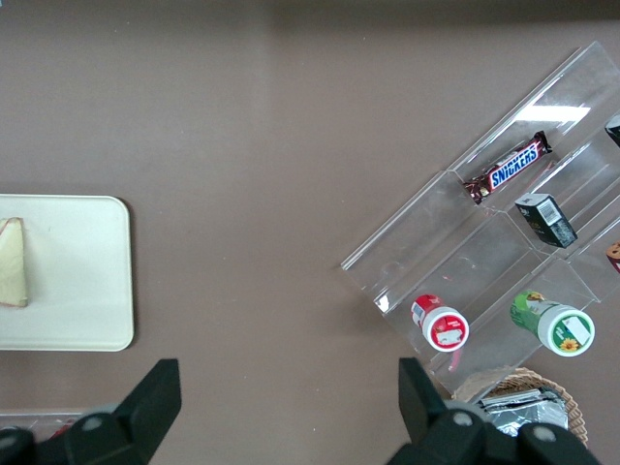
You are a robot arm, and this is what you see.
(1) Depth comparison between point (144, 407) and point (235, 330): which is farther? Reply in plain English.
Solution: Point (235, 330), it's more distant.
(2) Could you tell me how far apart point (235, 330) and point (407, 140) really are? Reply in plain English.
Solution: It comes to 41.5 cm.
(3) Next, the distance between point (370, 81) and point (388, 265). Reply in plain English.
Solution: 29.1 cm or so.
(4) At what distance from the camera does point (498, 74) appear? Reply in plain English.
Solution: About 59.3 cm from the camera.
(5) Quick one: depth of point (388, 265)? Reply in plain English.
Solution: Roughly 62.4 cm.
